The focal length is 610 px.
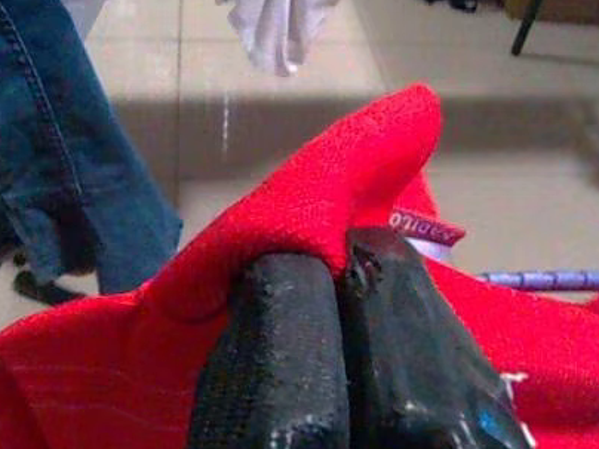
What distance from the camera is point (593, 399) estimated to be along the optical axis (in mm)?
126

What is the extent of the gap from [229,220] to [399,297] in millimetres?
25

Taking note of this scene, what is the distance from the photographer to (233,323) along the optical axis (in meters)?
0.07

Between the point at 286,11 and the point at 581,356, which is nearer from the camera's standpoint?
the point at 581,356

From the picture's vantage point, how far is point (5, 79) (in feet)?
1.54

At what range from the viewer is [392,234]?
0.277ft

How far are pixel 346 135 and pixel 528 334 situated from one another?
0.06 meters

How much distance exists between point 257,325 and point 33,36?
47.8 cm

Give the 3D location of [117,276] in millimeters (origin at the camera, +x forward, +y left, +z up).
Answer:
(540, 164, -47)

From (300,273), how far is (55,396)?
3.56 inches

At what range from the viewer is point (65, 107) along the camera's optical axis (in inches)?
19.34

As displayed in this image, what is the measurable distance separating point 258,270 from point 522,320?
7.0 cm

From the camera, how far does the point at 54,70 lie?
47.8 cm

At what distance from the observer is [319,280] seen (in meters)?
0.07

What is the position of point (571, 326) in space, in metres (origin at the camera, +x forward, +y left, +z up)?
(0.129, -0.057, -0.021)

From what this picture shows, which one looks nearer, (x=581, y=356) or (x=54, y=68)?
(x=581, y=356)

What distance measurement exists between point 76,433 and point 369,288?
98 mm

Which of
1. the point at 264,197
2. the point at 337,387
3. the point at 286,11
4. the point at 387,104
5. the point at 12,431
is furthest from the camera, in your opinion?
the point at 286,11

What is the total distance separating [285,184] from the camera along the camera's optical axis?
0.09m

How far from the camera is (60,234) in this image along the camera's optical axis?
0.53 metres

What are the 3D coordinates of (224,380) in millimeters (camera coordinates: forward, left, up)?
(63, 8, -16)

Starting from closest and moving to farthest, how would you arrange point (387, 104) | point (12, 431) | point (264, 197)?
point (264, 197) → point (387, 104) → point (12, 431)

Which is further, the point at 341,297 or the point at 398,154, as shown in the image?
the point at 398,154
